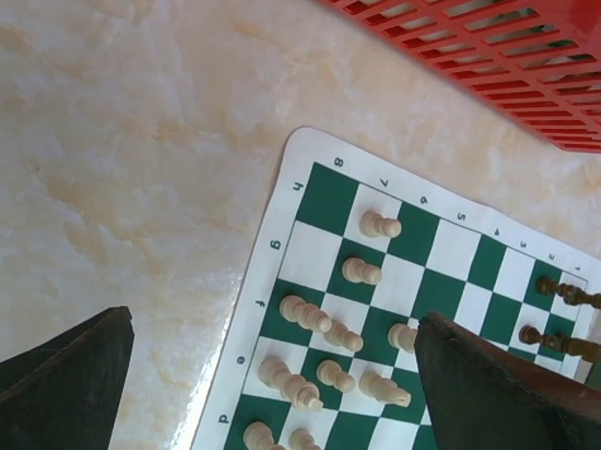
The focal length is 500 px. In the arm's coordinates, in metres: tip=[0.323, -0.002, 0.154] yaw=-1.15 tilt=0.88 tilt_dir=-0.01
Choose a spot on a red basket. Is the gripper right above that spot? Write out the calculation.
Red basket: pixel (554, 39)
Going straight down, the gripper lands at: (162, 275)
Gap right in the picture ≈ 0.162 m
Gap up in the picture ≈ 0.114 m
Picture right, in the arm's axes = (cos(yaw), sin(yaw)) = (cos(-1.15), sin(-1.15)) = (0.408, -0.913)
Picture up, in the arm's axes = (-sin(yaw), cos(yaw)) = (0.913, 0.408)
Move = gap right × picture right + gap up × picture up = 0.162 × (0.408, -0.913) + 0.114 × (0.913, 0.408) = (0.170, -0.101) m
Goal = tip + move = (0.323, -0.002) + (0.170, -0.101) = (0.493, -0.103) m
Distance to move = √(0.170² + (-0.101)²) = 0.198 m
Lined up (within 0.02 m)? 0.198 ≥ 0.02, so no
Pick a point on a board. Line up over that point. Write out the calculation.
Board: pixel (461, 261)
Going straight down, the gripper lands at: (162, 275)
Gap right in the picture ≈ 0.220 m
Gap up in the picture ≈ -0.003 m
Picture right, in the arm's axes = (cos(yaw), sin(yaw)) = (cos(-1.15), sin(-1.15)) = (0.408, -0.913)
Picture up, in the arm's axes = (-sin(yaw), cos(yaw)) = (0.913, 0.408)
Move = gap right × picture right + gap up × picture up = 0.220 × (0.408, -0.913) + (-0.003) × (0.913, 0.408) = (0.087, -0.202) m
Goal = tip + move = (0.323, -0.002) + (0.087, -0.202) = (0.410, -0.204) m
Distance to move = √(0.087² + (-0.202)²) = 0.220 m
Already lined up (within 0.02 m)? 0.220 ≥ 0.02, so no
